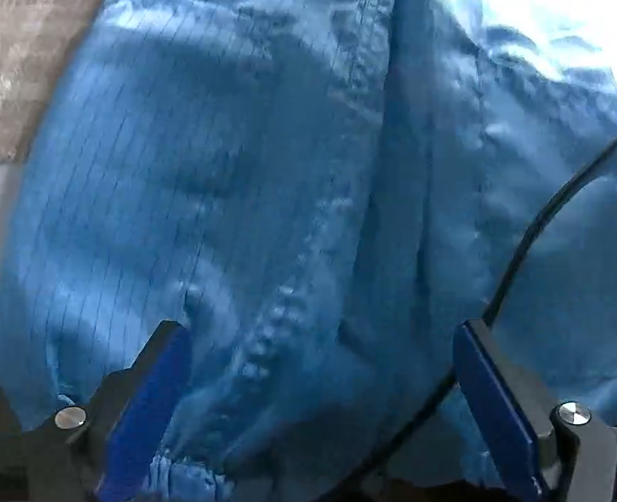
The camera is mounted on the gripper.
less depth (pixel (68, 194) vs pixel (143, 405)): pixel (143, 405)
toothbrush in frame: no
